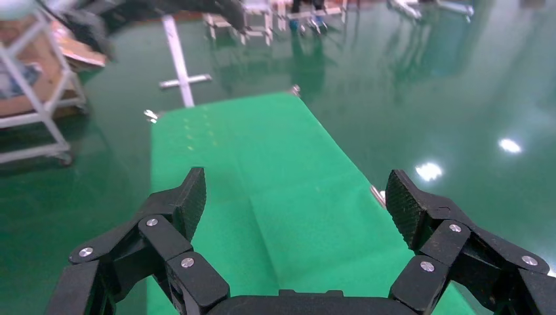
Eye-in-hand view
<question>What distance separates the spot at pixel (x=113, y=129) from the camera, in meters? Digits only.</question>
<answer>2.13</answer>
<question>Checking: how far is the spot at pixel (x=216, y=122) from my camera right now, in meters? Digits only.</question>
<answer>1.11</answer>
<question>In this picture, how far from the camera is the spot at pixel (x=64, y=195), in meters? Digits only.</question>
<answer>1.65</answer>
<question>Give me the range from the camera to the spot at pixel (x=48, y=174). Use meters. Digits only.</question>
<answer>1.79</answer>
<question>Judging from the image, how far is the spot at pixel (x=216, y=122) from the spot at pixel (x=48, y=174), in meters? Digits only.</question>
<answer>1.42</answer>
